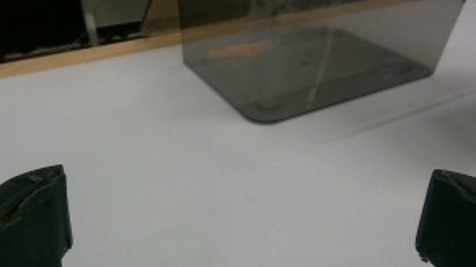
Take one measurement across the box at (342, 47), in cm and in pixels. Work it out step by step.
Actual span ≈ 25.3 cm
Endpoints: (183, 47), (444, 47)
Span in pixels = 444 − 183 = 261 px
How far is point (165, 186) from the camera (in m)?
0.238
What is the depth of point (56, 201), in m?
0.081
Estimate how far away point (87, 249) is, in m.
0.199
